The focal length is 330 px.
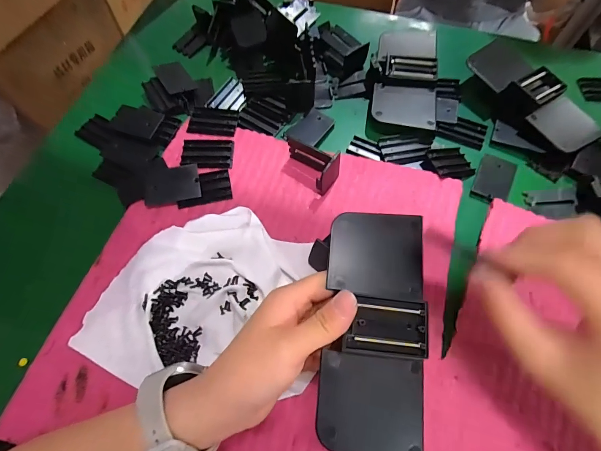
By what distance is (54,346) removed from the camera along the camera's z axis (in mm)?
268

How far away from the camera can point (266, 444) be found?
0.805ft

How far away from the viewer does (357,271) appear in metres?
0.24

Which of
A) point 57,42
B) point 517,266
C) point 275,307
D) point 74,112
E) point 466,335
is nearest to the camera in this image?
point 517,266

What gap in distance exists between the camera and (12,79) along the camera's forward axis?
102.9cm

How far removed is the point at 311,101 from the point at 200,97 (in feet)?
0.43

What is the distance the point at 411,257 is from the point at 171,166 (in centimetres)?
25.3

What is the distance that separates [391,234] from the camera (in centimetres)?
24.9

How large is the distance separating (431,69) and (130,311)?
15.86 inches

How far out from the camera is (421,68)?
382 millimetres

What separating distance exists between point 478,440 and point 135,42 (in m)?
0.57

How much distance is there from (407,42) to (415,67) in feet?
0.18

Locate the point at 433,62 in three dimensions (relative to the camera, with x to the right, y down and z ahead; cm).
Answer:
(15.5, -19.0, 38.4)

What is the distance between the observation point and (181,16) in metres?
0.46

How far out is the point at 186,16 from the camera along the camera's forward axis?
0.46 meters

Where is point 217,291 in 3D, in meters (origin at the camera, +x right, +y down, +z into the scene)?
(-0.073, 0.058, 0.291)

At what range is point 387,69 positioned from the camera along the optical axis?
14.87 inches

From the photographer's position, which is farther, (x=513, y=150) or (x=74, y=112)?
(x=74, y=112)

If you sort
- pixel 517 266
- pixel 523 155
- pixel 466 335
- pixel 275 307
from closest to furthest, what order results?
pixel 517 266, pixel 275 307, pixel 466 335, pixel 523 155

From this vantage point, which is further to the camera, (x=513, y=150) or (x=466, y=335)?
(x=513, y=150)

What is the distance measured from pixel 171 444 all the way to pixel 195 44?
439mm

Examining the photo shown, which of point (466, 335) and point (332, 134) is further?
point (332, 134)

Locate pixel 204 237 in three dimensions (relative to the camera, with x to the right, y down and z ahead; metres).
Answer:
(-0.089, 0.011, 0.304)
